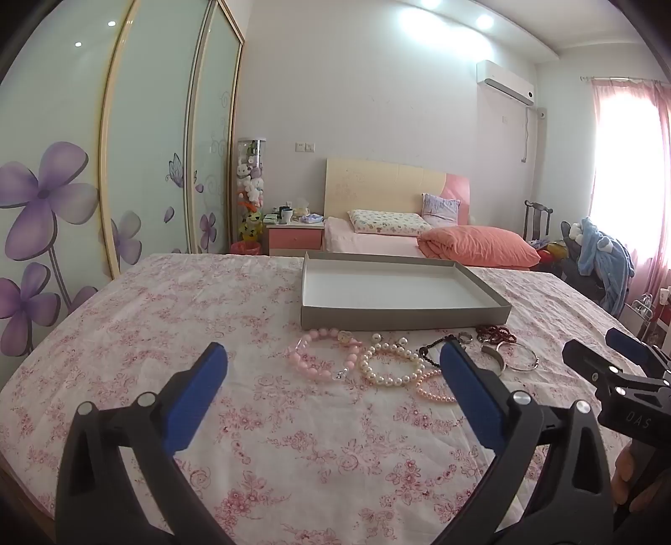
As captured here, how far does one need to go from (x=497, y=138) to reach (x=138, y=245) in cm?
335.4

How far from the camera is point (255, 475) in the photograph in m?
0.140

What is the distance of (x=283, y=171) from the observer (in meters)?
2.208

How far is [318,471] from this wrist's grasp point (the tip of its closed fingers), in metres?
0.116

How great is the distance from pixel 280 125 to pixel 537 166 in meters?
3.108

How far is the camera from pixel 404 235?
2.001 metres

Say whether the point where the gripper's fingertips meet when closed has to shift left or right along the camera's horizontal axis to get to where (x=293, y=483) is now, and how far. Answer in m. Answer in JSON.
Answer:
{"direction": "left", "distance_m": 0.029}

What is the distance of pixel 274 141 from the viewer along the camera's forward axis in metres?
2.089

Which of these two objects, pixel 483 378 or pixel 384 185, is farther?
pixel 384 185

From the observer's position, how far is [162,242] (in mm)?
1147

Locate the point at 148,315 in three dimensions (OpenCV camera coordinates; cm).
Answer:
(-27.4, 6.1, 30.4)

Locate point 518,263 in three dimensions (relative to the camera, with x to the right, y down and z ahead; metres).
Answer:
(1.120, -0.059, 1.276)

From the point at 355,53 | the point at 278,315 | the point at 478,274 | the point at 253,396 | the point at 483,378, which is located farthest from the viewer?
the point at 355,53

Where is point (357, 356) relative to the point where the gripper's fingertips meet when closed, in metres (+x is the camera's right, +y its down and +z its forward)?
(0.026, 0.060, 0.152)

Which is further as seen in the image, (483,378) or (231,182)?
(231,182)

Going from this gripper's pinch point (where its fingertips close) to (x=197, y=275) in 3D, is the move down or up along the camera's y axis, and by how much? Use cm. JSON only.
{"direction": "up", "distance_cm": 3.2}

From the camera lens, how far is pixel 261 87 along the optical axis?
186.0 cm

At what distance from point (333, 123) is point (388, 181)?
74.9 cm

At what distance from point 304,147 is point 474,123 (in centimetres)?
185.6

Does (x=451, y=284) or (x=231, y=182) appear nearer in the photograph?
(x=451, y=284)

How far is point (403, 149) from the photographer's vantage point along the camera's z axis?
2.219 metres

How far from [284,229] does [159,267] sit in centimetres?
163.5

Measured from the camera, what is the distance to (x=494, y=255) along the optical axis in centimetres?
126.0

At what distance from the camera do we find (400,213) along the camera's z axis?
2.290 meters

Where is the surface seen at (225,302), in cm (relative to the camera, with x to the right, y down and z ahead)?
(-16.6, 4.3, 36.8)

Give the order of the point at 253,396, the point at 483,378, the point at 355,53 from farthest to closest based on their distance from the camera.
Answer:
1. the point at 355,53
2. the point at 253,396
3. the point at 483,378

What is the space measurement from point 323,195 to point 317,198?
0.063 metres
